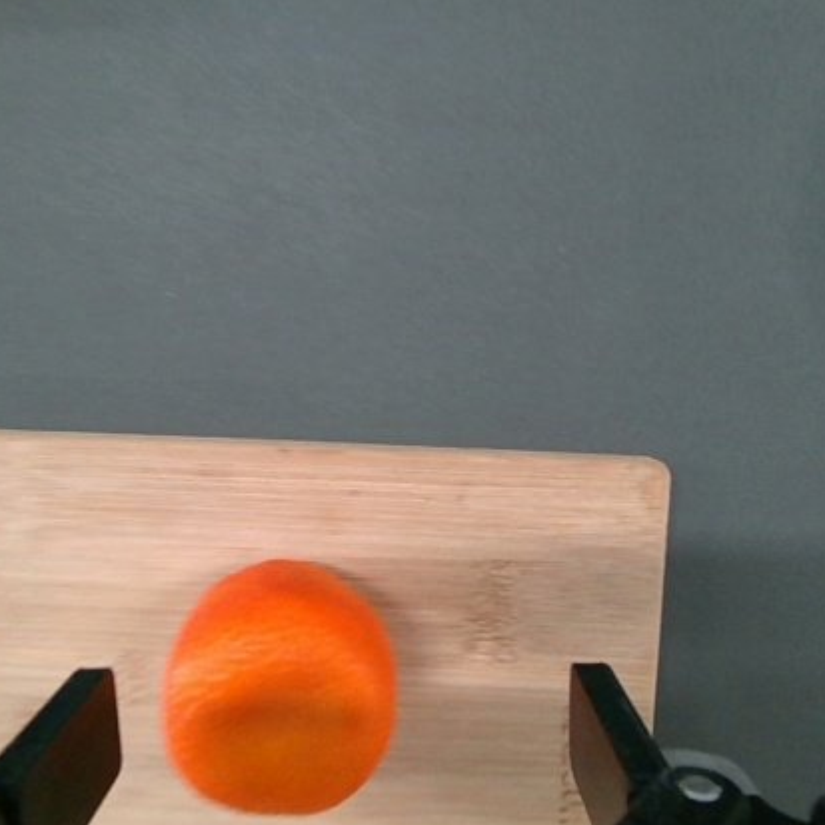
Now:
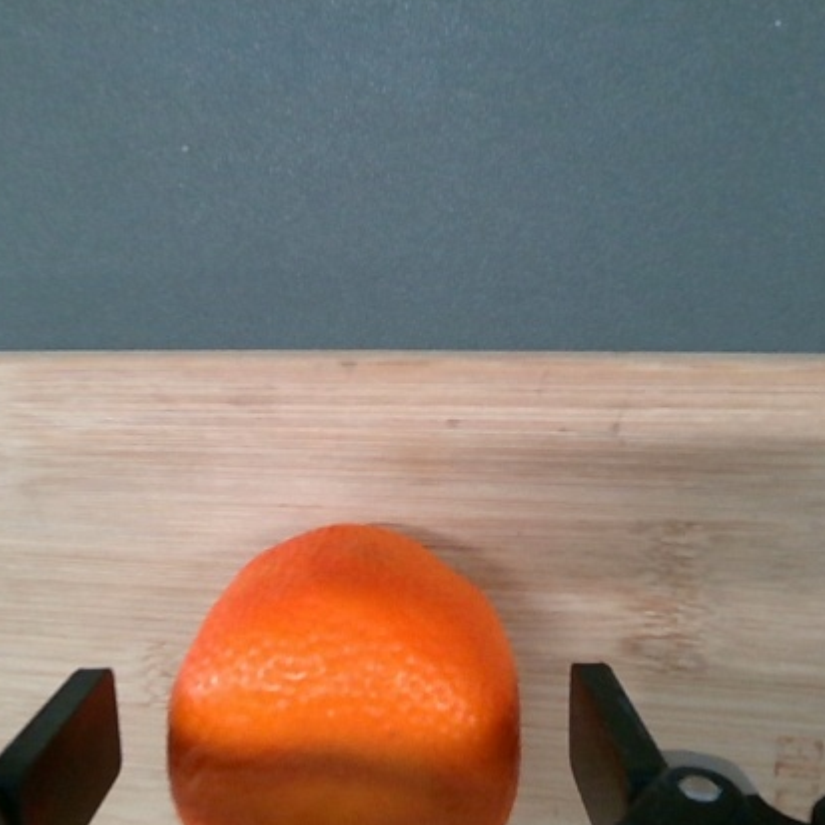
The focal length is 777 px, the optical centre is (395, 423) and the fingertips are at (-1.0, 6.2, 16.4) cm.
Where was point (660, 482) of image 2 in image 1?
[488, 534]
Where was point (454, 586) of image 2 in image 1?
[355, 600]
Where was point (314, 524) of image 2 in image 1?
[255, 561]
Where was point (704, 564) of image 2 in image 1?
[516, 589]
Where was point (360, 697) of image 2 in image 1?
[299, 660]
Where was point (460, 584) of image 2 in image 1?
[358, 601]
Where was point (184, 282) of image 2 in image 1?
[162, 387]
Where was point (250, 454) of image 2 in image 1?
[210, 511]
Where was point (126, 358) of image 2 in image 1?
[123, 440]
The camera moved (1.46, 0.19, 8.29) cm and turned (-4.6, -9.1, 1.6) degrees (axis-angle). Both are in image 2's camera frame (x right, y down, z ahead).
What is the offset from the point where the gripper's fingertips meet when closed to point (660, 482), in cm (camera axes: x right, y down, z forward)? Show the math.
Same point in image 1: (488, 534)
Lens distortion: small
Without the rotation = (488, 534) rotated by (4.6, 9.1, -1.6) degrees = (618, 469)
Parallax in x = 618 - 660 = -42 px
Pixels from centre = 618 - 395 = 223 px
Depth = (focal length · move right - pixels from centre · move ahead) / parallax = (777 · 1.46 - 223 · 8.29) / (-42) = (1134.42 - 1848.67) / (-42) = -714.25 / (-42) = 17.0 cm
Right of the camera = (x - centre x) · depth / focal length = (660 - 395) · 17.0 / 777 = 5.8 cm
Down from the camera = (y - centre y) · depth / focal length = (482 - 423) · 17.0 / 777 = 1.3 cm
From the fingertips = (right, down, depth) - fingertips = (5.8, 1.3, 17.0) - (-1.0, 6.2, 16.4) = (6.8, -4.9, 0.6) cm
Would closing now pinch that exact spot? no
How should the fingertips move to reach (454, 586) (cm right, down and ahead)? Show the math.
Same point in image 1: (355, 600)
Lens distortion: small
Without the rotation = (355, 600) rotated by (4.6, 9.1, -1.6) degrees = (483, 535)
Parallax in y = 535 - 586 = -51 px
Pixels from centre = 535 - 423 = 112 px
Depth = (focal length · move down - pixels from centre · move ahead) / parallax = (777 · 0.19 - 112 · 8.29) / (-51) = (147.63 - 928.48) / (-51) = -780.85 / (-51) = 15.3 cm
Right of the camera = (x - centre x) · depth / focal length = (454 - 395) · 15.3 / 777 = 1.2 cm
Down from the camera = (y - centre y) · depth / focal length = (586 - 423) · 15.3 / 777 = 3.2 cm
From the fingertips = (right, down, depth) - fingertips = (1.2, 3.2, 15.3) - (-1.0, 6.2, 16.4) = (2.2, -3.0, -1.1) cm
Would closing now pinch that exact spot? no
